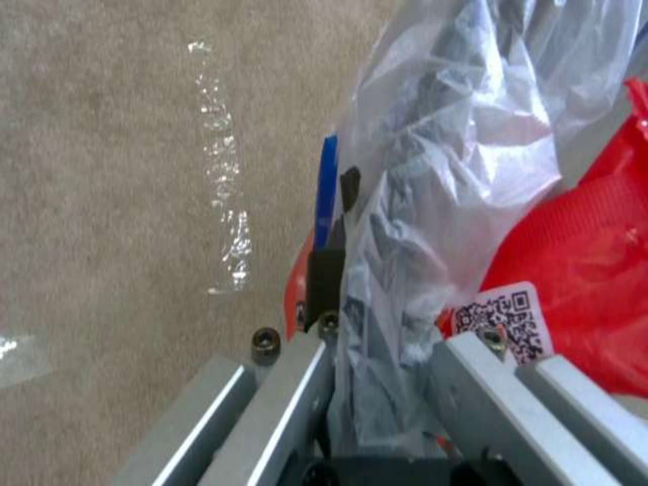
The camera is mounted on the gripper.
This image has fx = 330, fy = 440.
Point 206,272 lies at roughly 0.387 meters from the camera.
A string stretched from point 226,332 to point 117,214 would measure 0.155 meters.
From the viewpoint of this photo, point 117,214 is 0.362 meters away.
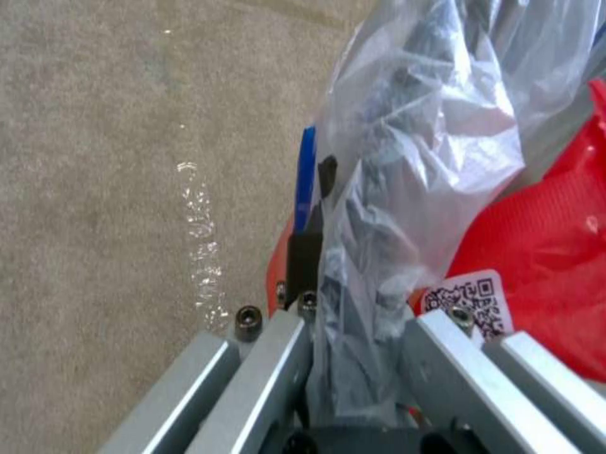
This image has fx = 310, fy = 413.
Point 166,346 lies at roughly 0.377 meters from the camera.
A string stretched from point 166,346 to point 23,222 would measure 0.201 meters.
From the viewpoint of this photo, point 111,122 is 0.449 meters away.
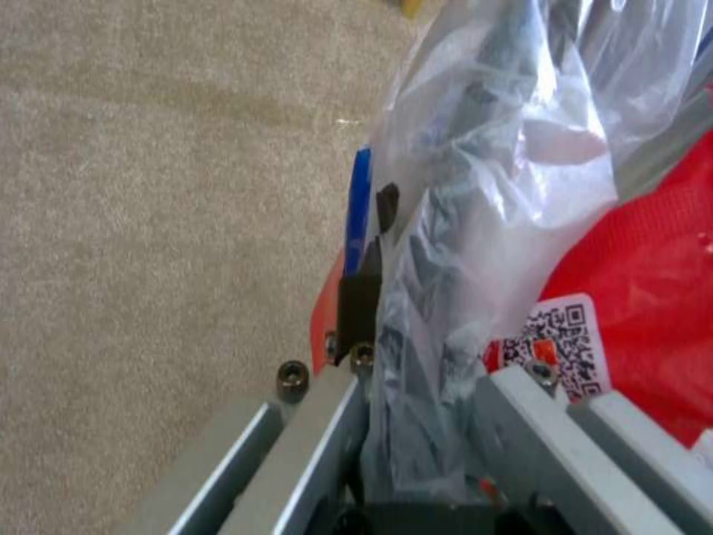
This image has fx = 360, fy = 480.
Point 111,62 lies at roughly 0.434 meters from the camera.
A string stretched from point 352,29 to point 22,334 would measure 0.594 meters.
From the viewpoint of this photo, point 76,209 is 0.376 meters away.
